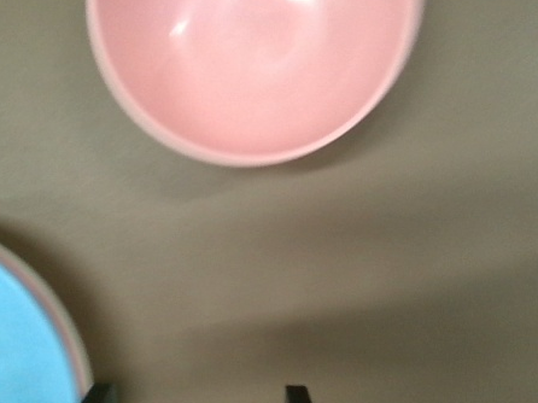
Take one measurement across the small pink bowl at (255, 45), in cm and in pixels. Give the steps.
Physical size ≈ 13.1 cm
Opposite edges: (94, 57), (408, 57)
Apparent size = 408 - 94 = 314 px
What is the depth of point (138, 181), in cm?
25.9
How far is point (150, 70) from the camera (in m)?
0.218
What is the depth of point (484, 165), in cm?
24.4
